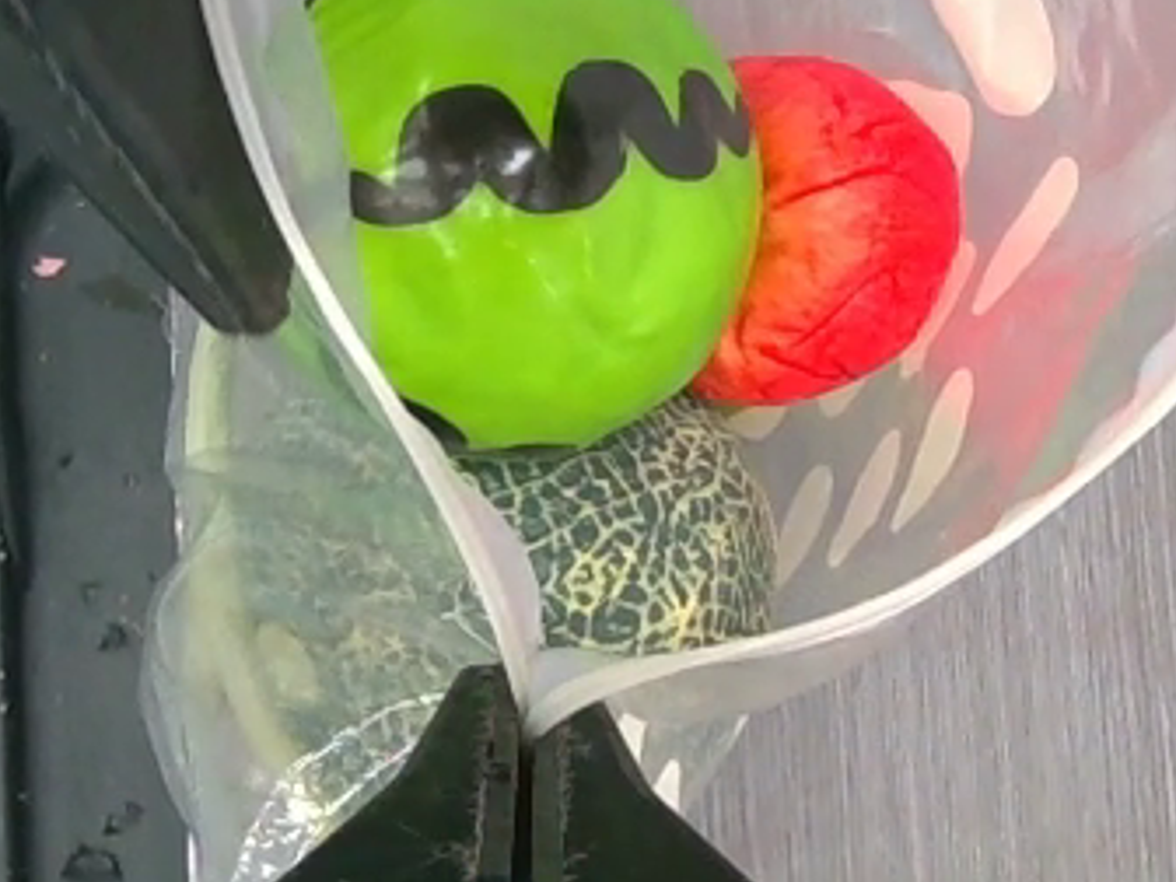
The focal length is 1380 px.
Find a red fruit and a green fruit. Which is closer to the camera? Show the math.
Red fruit: pixel (859, 187), depth ≈ 23.2 cm
Green fruit: pixel (558, 180), depth ≈ 18.4 cm
Compare the depths: 18.4 < 23.2
Closer: green fruit
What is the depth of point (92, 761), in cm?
35.4
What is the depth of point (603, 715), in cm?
12.7
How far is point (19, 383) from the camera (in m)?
0.352
